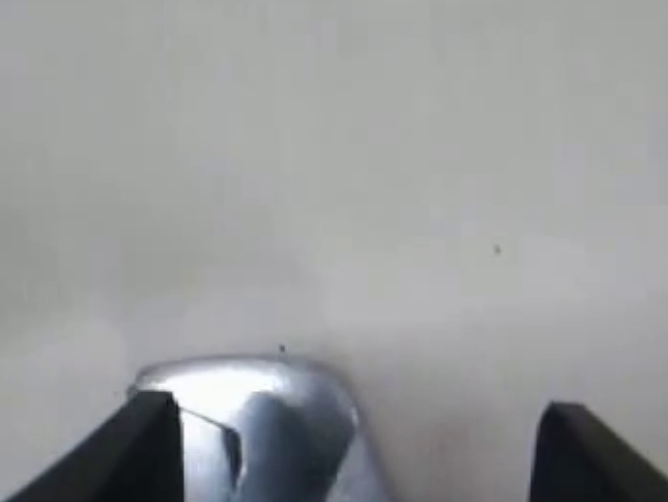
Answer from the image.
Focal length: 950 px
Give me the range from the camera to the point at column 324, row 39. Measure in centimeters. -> 18.2 cm
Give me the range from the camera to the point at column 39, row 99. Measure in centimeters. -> 18.1 cm
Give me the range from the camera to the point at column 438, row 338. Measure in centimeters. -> 17.3 cm
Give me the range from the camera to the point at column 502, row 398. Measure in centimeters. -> 17.1 cm
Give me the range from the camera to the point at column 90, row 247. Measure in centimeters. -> 17.6 cm
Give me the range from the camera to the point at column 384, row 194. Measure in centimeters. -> 17.7 cm
